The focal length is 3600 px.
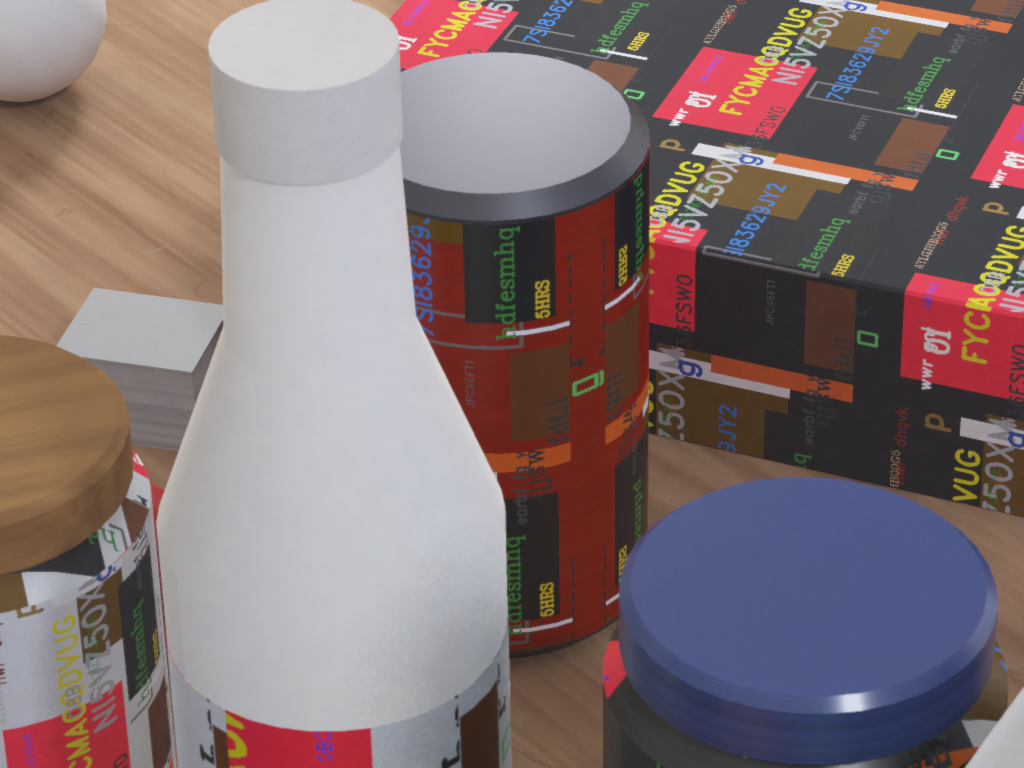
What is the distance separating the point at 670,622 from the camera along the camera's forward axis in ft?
1.992

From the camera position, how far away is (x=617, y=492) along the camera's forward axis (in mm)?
788

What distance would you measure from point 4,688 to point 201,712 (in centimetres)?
9.1

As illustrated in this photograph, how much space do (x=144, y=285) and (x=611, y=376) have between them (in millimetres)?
201

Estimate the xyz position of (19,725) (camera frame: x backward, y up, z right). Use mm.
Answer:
(-704, -67, -96)

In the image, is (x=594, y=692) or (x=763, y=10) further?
(x=763, y=10)

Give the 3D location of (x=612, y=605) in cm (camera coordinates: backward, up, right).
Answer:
(-80.5, -4.9, 2.2)

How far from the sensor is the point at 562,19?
92.7 cm

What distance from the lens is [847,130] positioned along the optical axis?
2.886ft

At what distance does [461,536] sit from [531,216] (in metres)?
0.145

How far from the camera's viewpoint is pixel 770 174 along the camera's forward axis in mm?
864

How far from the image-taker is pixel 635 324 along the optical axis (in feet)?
2.528

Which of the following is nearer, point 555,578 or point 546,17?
point 555,578

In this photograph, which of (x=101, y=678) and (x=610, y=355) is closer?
(x=101, y=678)

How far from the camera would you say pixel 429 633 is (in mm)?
603

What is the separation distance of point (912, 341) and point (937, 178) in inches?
2.05

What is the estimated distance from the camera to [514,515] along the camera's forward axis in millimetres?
777
